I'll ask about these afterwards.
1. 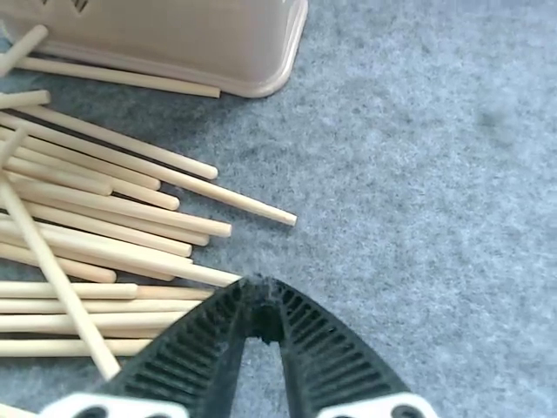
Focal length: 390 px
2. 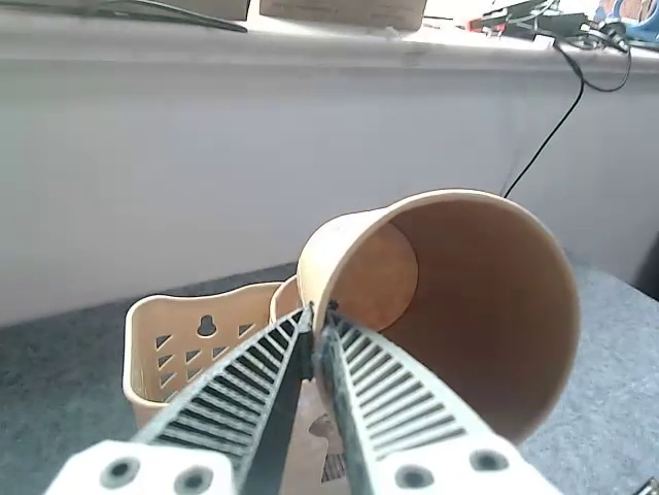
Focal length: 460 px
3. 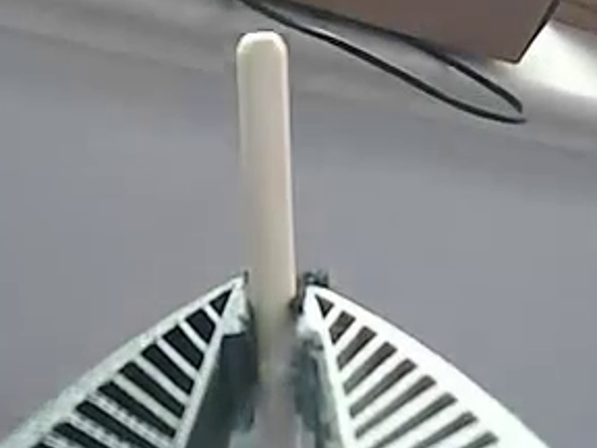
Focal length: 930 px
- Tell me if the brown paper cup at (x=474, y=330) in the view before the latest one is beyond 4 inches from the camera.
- yes
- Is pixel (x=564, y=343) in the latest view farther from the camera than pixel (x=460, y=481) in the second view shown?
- yes
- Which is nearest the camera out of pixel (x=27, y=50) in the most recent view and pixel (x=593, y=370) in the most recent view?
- pixel (x=27, y=50) in the most recent view
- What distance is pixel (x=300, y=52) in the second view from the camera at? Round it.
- 17 inches
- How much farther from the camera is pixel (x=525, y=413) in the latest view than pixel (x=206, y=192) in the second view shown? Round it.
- 3 inches
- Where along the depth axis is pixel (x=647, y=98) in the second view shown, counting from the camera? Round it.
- 31 inches
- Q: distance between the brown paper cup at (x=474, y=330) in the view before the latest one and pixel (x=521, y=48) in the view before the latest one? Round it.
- 21 inches
